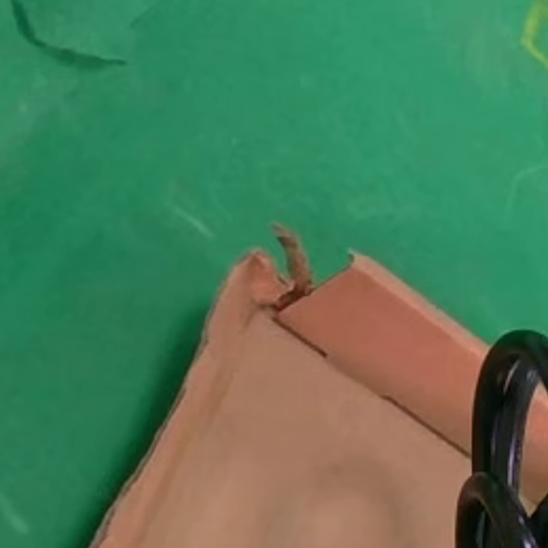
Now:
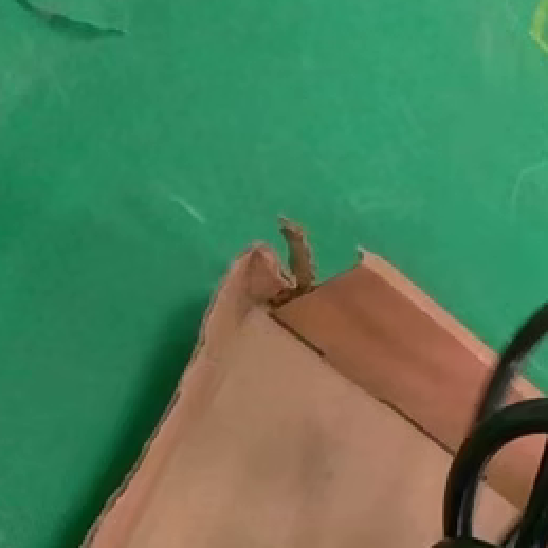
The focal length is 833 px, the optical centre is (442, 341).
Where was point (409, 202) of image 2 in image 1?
[406, 207]
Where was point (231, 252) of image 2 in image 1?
[231, 260]
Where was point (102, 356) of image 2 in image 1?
[117, 361]
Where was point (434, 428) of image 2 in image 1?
[438, 423]
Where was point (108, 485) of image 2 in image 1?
[126, 479]
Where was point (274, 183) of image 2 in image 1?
[274, 195]
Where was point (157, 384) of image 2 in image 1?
[169, 385]
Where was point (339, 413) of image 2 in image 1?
[344, 409]
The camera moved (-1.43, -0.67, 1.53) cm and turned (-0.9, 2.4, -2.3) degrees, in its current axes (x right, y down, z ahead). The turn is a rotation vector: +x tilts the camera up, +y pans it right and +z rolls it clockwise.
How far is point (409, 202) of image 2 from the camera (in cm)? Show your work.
In image 1: (406, 207)
Lens distortion: small
Corrected for the turn = (406, 207) rotated by (0.9, -2.4, 2.3) degrees = (377, 191)
Parallax in x = 377 - 409 = -32 px
Pixels from centre = 377 - 442 = -65 px
Depth = (focal length × move right - pixels from centre × move ahead) / parallax = (833 × (-1.43) - (-65) × 1.53) / (-32) = (-1191.19 - (-99.45)) / (-32) = -1091.74 / (-32) = 34.1 cm
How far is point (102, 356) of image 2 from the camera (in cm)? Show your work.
In image 1: (117, 361)
Lens distortion: small
Corrected for the turn = (117, 361) rotated by (0.9, -2.4, 2.3) degrees = (76, 334)
Parallax in x = 76 - 102 = -26 px
Pixels from centre = 76 - 442 = -366 px
Depth = (focal length × move right - pixels from centre × move ahead) / parallax = (833 × (-1.43) - (-366) × 1.53) / (-26) = (-1191.19 - (-559.98)) / (-26) = -631.21 / (-26) = 24.3 cm
